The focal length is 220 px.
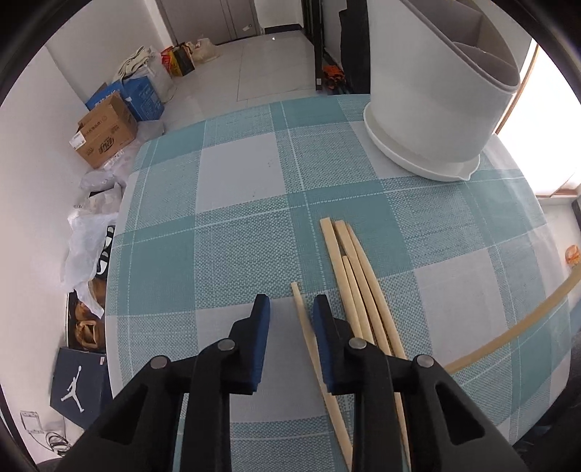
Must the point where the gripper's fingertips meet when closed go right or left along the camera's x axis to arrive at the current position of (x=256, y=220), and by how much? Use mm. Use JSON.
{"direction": "left", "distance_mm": 22}

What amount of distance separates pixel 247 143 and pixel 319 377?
0.186 m

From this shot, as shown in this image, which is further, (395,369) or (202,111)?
(202,111)

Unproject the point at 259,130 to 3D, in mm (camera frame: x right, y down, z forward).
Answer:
(-28, -107, 184)

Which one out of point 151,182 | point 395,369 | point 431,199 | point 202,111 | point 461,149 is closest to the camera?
point 395,369

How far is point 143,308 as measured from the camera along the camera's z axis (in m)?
0.131

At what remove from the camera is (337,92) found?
77.5 cm

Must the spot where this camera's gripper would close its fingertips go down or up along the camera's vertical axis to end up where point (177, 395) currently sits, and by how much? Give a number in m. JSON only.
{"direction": "down", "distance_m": 0.017}

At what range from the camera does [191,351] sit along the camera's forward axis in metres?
0.119

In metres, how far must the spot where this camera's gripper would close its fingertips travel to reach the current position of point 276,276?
0.020

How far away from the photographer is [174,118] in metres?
0.904

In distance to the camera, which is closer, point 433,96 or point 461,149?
point 433,96

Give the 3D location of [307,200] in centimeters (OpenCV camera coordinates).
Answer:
(1.2, -3.2, 15.1)

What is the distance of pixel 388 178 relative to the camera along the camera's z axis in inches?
5.98

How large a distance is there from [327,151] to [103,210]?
0.890 meters

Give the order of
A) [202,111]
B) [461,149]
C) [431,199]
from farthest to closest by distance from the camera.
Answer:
1. [202,111]
2. [431,199]
3. [461,149]

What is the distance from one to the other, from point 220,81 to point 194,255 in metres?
1.349

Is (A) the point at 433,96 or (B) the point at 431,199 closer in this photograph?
(A) the point at 433,96

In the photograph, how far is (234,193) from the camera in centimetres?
16.0

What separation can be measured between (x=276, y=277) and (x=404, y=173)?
0.412 feet

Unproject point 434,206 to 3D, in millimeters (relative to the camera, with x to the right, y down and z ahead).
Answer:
(106, -31, 139)

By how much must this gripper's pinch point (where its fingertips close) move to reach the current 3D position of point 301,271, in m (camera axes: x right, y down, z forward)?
(0.007, -0.021, 0.002)

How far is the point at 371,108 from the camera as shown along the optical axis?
0.146 meters

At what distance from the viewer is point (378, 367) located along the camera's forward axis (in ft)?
0.206

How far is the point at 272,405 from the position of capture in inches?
4.09

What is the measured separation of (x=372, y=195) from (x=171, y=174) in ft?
0.562

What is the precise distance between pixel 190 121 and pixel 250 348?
3.665 ft
